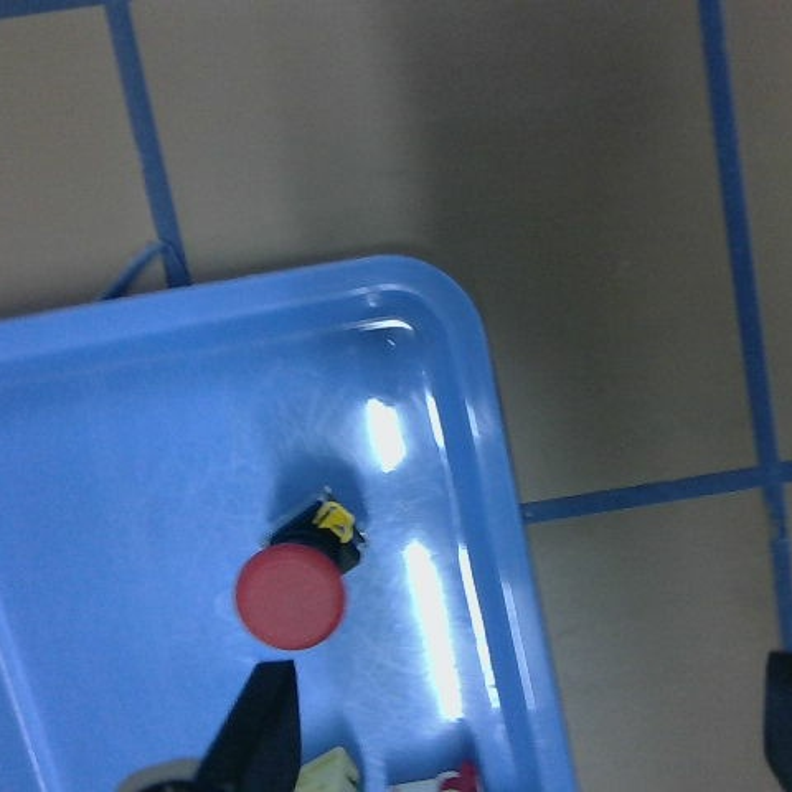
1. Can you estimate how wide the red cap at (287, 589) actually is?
around 0.038 m
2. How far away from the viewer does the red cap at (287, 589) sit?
around 0.269 m
